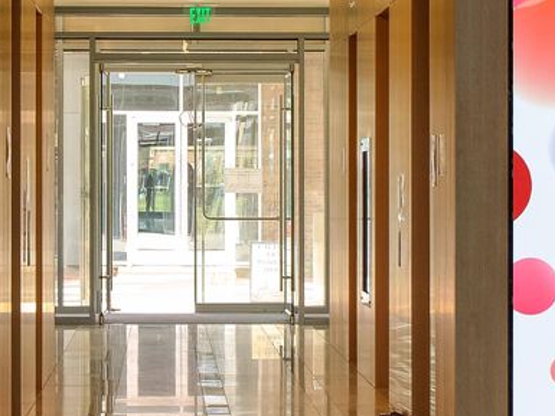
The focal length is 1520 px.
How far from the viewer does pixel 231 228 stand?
18491mm

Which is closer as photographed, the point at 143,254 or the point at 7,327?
the point at 7,327

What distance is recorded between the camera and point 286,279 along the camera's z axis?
18543 millimetres

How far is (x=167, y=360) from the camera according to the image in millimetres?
13903

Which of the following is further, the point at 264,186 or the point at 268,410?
the point at 264,186

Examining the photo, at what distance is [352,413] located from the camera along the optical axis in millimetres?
10837

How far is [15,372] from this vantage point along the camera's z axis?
10.1m

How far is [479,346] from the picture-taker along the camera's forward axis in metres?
8.86

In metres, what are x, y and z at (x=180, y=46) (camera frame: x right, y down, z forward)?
(-1.17, -1.96, 18.28)

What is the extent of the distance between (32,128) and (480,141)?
13.0ft

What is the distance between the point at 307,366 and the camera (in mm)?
13525

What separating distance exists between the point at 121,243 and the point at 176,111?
174 cm

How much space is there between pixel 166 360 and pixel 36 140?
9.95 ft

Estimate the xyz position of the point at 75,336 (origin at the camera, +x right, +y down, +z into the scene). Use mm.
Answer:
(-2159, 1370, 16217)

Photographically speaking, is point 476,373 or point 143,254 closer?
point 476,373

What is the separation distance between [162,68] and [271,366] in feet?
19.0

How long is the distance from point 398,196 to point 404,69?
0.98 meters

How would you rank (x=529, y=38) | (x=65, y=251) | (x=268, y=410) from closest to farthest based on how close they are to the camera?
1. (x=529, y=38)
2. (x=268, y=410)
3. (x=65, y=251)

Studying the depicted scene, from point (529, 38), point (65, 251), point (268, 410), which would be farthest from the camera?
point (65, 251)

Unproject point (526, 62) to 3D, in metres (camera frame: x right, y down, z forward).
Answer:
(1.45, -0.85, 8.83)

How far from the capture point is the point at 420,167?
428 inches

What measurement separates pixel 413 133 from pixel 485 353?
94.8 inches

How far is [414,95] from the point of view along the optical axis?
10.7m
